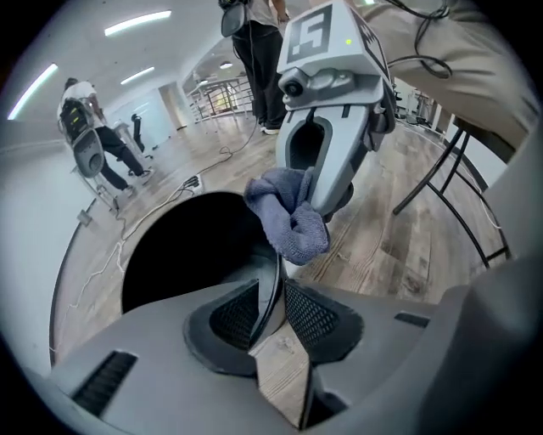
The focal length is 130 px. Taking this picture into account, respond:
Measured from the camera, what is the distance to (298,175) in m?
0.103

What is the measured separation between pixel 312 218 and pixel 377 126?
11.8 centimetres

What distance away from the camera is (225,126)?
183.0 cm

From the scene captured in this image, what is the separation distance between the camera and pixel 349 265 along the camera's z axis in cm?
31.0

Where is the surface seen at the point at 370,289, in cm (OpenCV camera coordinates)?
(25.6, 18.8, 25.9)

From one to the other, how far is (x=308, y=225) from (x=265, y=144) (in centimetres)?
100.8

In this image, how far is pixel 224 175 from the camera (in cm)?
72.7

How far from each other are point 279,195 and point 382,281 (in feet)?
1.268

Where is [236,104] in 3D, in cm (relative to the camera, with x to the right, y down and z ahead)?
(-91.3, -285.9, 257.2)

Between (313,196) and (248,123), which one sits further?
(248,123)

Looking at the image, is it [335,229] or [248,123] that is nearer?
[335,229]

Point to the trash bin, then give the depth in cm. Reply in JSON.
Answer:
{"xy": [182, 246], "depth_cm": 19.4}

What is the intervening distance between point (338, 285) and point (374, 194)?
402 millimetres

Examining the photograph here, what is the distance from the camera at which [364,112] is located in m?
0.065

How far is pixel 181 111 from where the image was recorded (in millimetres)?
3395

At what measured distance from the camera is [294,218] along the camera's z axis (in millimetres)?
95

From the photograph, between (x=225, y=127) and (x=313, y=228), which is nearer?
(x=313, y=228)

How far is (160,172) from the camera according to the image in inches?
44.45
